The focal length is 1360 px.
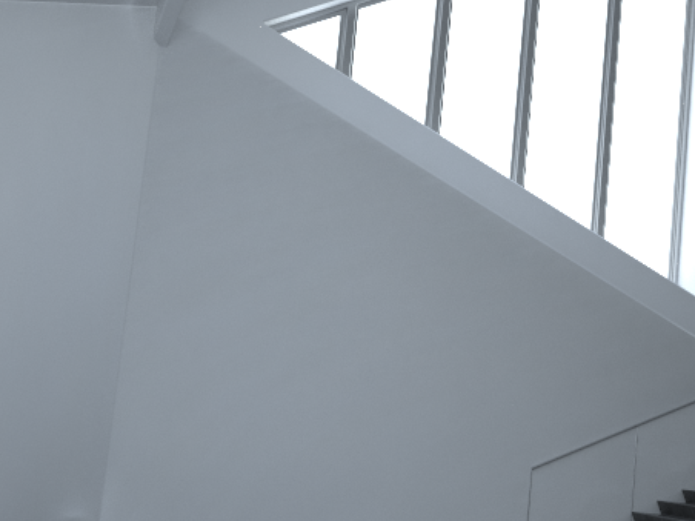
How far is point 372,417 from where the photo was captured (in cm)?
1606

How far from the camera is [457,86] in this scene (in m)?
17.6

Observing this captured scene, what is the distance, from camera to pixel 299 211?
15.9 meters

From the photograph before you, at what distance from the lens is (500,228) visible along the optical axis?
16.9m

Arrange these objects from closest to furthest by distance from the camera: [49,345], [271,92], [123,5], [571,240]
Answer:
[49,345] < [123,5] < [271,92] < [571,240]

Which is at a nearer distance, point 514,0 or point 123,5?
point 123,5

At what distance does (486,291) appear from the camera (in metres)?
16.8

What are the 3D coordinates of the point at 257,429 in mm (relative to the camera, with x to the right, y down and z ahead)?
(-1017, 1919, 15521)

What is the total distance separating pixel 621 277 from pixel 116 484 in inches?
275

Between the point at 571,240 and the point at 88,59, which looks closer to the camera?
the point at 88,59

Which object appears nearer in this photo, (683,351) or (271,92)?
(271,92)

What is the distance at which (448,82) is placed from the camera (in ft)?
57.5

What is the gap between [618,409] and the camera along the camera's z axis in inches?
684

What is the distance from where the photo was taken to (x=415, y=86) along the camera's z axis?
1735 cm

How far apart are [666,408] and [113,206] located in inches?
303

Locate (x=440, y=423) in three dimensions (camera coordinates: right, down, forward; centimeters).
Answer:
(112, 196, 1639)

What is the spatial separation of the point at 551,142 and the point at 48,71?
7159 mm

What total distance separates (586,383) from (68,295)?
676 cm

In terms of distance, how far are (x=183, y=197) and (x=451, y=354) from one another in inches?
149

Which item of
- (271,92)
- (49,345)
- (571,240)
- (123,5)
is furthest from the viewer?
(571,240)

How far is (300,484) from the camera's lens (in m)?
15.7

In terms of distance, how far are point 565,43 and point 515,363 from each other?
4502 millimetres

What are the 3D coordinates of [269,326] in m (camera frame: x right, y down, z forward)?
(-0.89, 0.76, 15.68)
